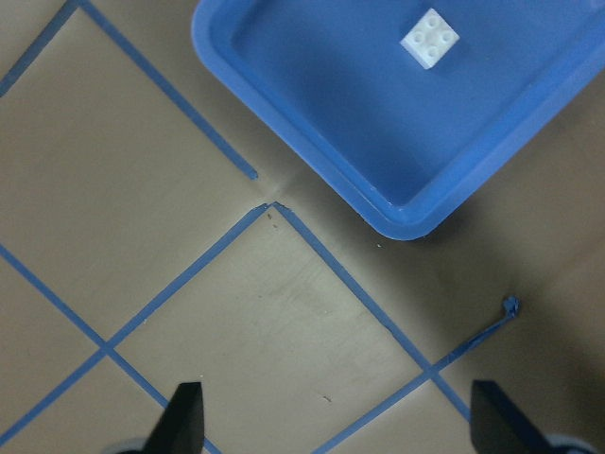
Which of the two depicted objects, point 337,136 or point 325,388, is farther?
point 325,388

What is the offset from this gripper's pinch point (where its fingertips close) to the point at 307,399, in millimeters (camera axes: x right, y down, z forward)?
(-10, 123, 304)

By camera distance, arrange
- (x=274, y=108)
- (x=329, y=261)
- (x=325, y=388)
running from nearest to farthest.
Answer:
(x=274, y=108) → (x=329, y=261) → (x=325, y=388)

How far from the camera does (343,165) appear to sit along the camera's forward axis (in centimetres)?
39.7

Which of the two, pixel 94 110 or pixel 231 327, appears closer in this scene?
pixel 94 110

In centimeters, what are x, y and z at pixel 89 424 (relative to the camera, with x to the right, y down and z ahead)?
(-23.9, 21.6, 48.4)

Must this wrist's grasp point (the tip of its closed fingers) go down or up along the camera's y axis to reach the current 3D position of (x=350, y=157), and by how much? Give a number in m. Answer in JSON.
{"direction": "up", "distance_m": 0.123}

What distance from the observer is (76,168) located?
0.414 m

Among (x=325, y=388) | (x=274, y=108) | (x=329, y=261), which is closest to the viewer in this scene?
(x=274, y=108)

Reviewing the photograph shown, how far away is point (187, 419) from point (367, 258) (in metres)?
0.314

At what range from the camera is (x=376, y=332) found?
443 millimetres

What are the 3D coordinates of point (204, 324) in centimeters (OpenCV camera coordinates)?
(-10.3, 9.8, 44.9)

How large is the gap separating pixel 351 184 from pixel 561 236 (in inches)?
8.24

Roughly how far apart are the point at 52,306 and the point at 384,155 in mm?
367

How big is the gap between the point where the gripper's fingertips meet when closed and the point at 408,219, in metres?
0.256

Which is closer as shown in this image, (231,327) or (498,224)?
(498,224)

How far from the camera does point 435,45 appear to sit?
0.357m

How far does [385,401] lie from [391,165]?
247mm

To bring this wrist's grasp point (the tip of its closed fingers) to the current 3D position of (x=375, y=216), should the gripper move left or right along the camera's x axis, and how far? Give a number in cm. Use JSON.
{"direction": "right", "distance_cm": 4.9}

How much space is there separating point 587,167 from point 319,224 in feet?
0.814

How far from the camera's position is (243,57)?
1.255ft

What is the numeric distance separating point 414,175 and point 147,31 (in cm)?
26.9

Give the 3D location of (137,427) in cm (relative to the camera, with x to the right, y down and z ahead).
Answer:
(-18.4, 21.9, 48.2)

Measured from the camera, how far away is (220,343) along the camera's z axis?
0.453 m

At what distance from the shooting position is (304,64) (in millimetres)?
383

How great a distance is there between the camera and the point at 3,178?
1.375 ft

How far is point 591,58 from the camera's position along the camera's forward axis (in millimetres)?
348
